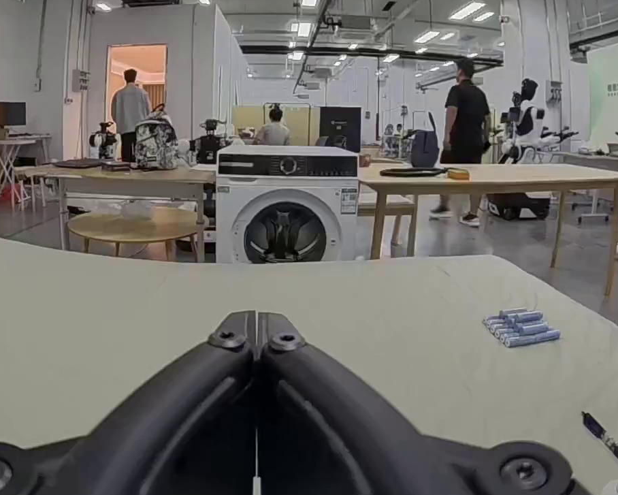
[request] Quick sanity check: the spot at (248, 261) more than 3000 mm out from the camera?
[reply] no
[request] Okay, the spot at (491, 219) versus the spot at (357, 325): which one's closer to the camera? Tell me briefly.
[reply] The spot at (357, 325) is closer to the camera.
[request] Along the viewing direction, how far away is the spot at (213, 282)? Roughly is fine. Tell me briefly.
[reply] It's 976 mm away.
[request] Do you think the spot at (312, 320) or the spot at (64, 380) is closer to the camera? Tell me briefly.
[reply] The spot at (64, 380), it seems.
[request] I want to know how far the spot at (248, 261) is from the spot at (18, 267). Roughly is fine. Tell me briefly.
[reply] About 971 mm apart.
[request] Based on this photo, what's the distance between the spot at (357, 325) and the spot at (491, 219)? Roughly is fine. Tell me briefly.
[reply] I get 4040 mm.
[request] what's the real distance the spot at (312, 320) to the spot at (213, 282)
Roughly is fine. Tell me briefly.
[reply] roughly 301 mm
